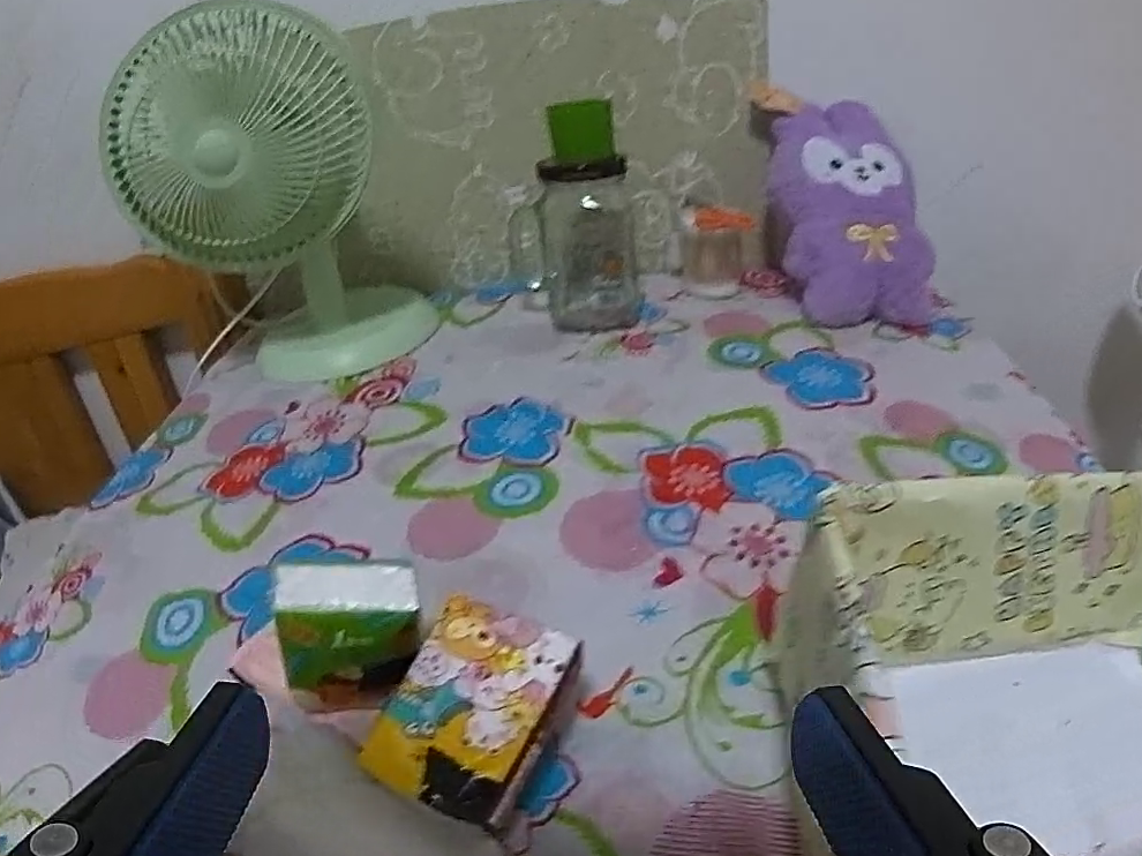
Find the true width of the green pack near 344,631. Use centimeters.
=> 5.3 centimeters
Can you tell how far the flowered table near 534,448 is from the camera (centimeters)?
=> 44.0 centimeters
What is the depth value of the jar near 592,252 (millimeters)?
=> 530 millimeters
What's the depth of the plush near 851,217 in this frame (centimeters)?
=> 50.3 centimeters
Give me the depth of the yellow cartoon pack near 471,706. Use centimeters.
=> 22.6 centimeters
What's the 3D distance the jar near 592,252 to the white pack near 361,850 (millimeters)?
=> 462 millimeters
